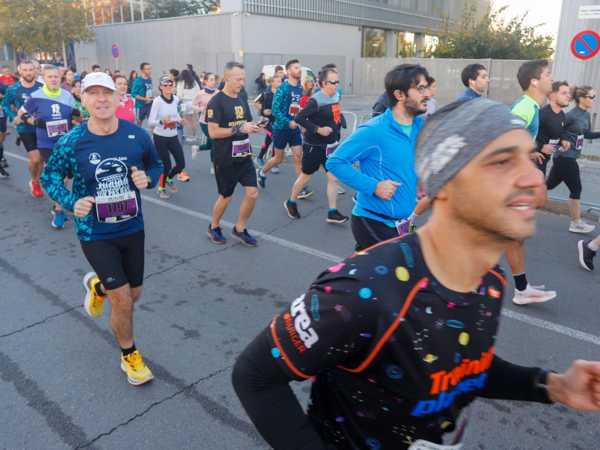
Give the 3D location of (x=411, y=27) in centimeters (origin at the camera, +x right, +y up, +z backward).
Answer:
(1022, 1799, -4390)

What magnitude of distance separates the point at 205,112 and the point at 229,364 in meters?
3.20

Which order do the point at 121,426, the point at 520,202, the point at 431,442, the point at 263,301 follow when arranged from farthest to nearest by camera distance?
1. the point at 263,301
2. the point at 121,426
3. the point at 431,442
4. the point at 520,202

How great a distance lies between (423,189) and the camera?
1.27m

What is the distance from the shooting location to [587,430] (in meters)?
3.06

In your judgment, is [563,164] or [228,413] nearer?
[228,413]

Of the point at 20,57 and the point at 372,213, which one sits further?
the point at 20,57

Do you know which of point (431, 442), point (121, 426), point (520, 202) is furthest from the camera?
point (121, 426)

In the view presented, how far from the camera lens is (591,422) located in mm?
3128

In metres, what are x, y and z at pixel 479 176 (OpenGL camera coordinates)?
(0.42, 0.11, -1.13)

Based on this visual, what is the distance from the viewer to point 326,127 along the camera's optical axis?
7008mm

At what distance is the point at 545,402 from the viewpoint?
1.44 meters

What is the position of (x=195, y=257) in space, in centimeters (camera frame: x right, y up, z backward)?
(-124, -38, -592)

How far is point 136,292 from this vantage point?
3.76 meters

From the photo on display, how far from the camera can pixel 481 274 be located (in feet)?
4.00

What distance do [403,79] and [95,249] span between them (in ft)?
8.15

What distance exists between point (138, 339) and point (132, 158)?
5.08ft

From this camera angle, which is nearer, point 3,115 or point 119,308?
point 119,308

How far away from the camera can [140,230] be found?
368 centimetres

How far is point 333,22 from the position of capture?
35351mm

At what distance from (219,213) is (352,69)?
32443 mm

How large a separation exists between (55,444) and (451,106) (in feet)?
9.90

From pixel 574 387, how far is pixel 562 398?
6 cm
